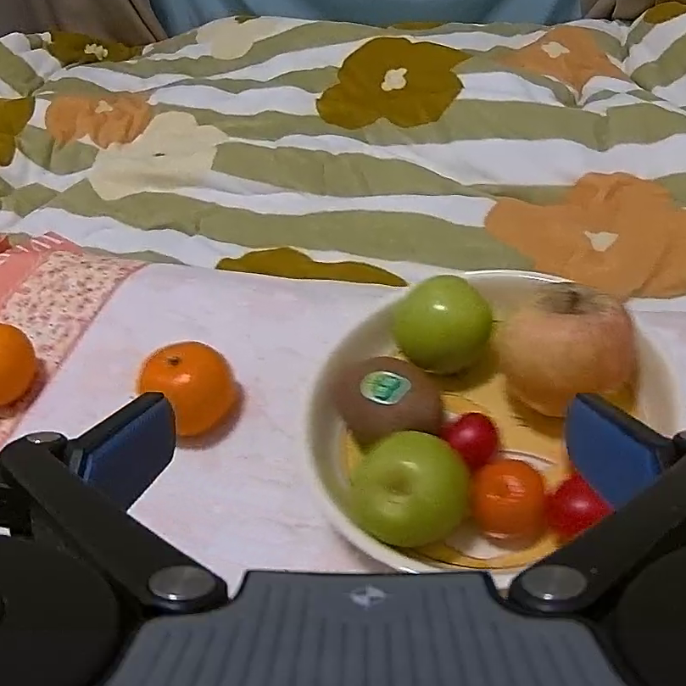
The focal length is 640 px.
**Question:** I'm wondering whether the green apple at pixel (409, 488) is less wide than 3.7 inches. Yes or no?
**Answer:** Yes

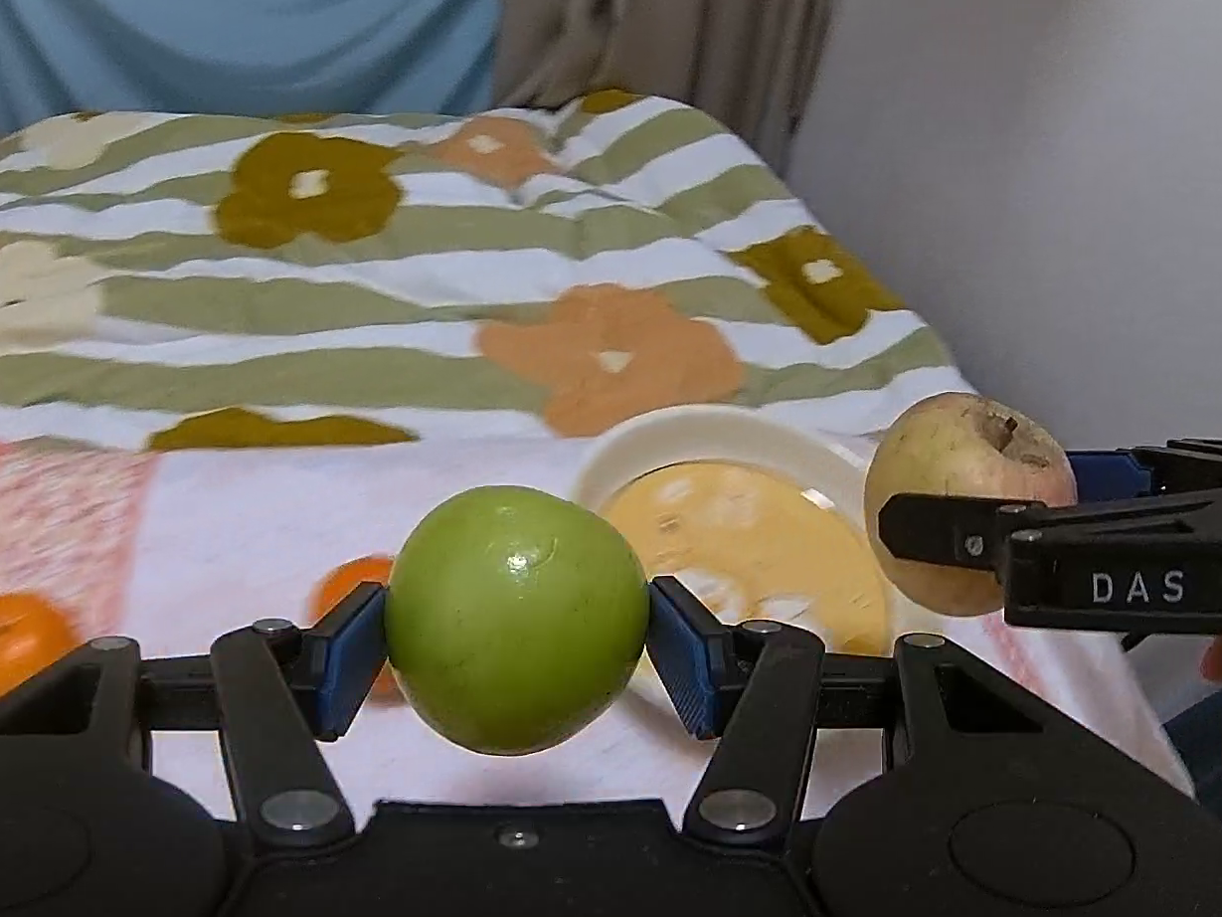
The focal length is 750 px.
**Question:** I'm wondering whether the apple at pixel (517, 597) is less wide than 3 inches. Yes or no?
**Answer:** Yes

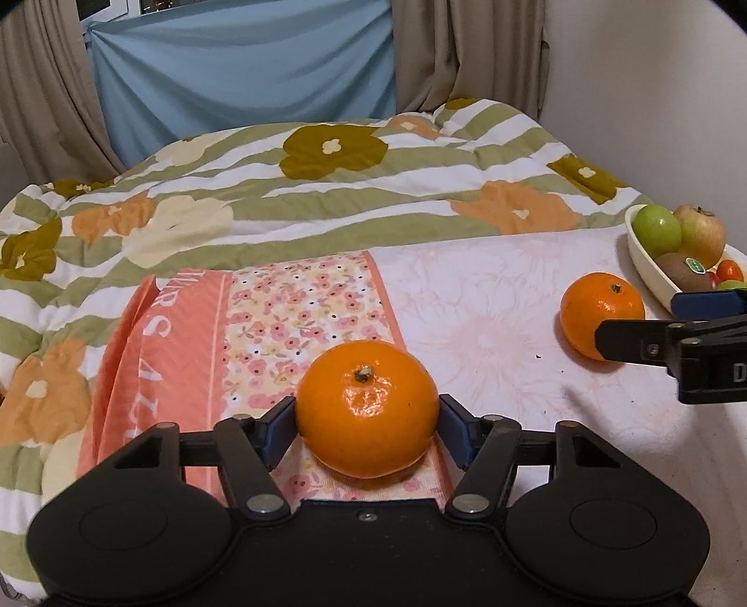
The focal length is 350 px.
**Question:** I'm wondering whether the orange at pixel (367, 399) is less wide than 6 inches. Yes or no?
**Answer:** Yes

